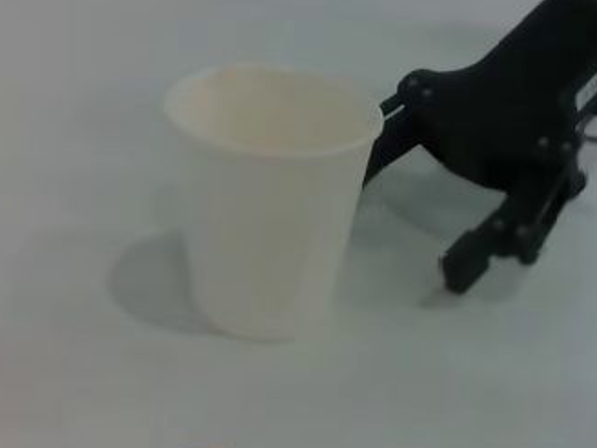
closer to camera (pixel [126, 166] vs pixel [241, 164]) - pixel [241, 164]
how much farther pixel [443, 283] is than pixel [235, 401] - 2.8 inches
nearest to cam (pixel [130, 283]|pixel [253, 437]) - pixel [253, 437]
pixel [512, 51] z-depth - 17.2 inches
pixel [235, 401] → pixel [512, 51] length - 7.0 inches
